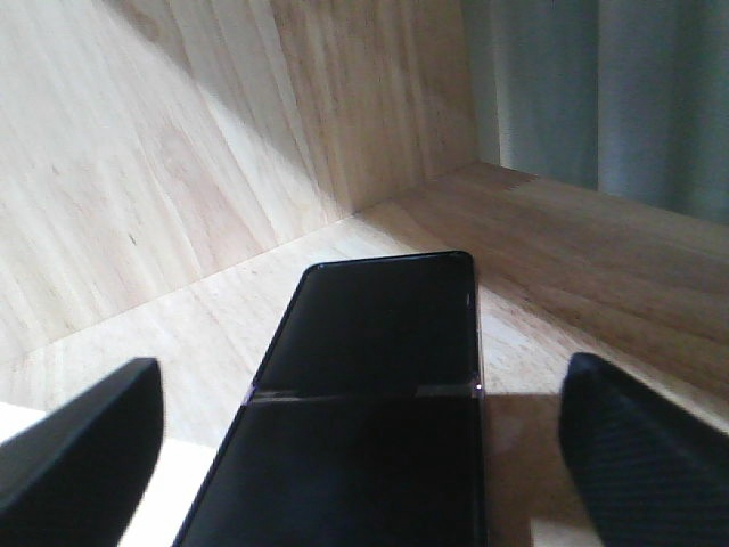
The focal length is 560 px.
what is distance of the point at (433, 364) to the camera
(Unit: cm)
19.9 cm.
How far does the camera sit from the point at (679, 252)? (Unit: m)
0.233 m.
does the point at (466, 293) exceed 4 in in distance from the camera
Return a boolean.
True
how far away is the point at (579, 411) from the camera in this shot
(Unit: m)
0.098 m.
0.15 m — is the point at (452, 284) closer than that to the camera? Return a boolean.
False
